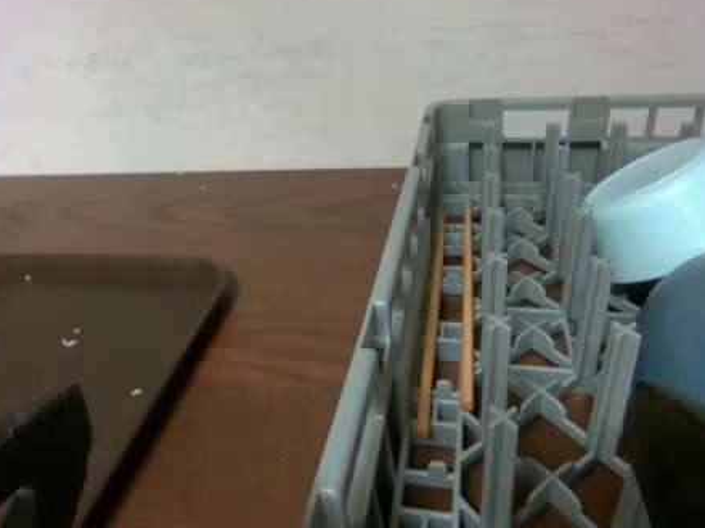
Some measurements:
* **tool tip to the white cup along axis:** 0.203 m.
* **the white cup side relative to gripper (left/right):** Right.
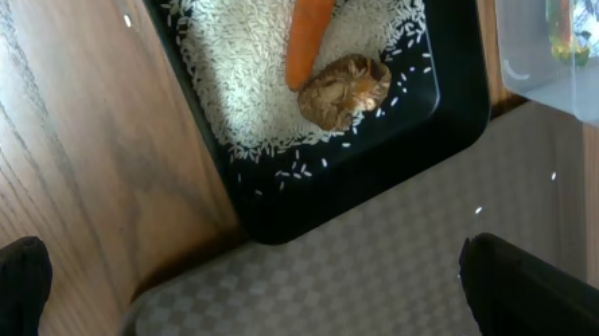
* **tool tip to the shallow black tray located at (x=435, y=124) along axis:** 0.219 m.
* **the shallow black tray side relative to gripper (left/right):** Right.
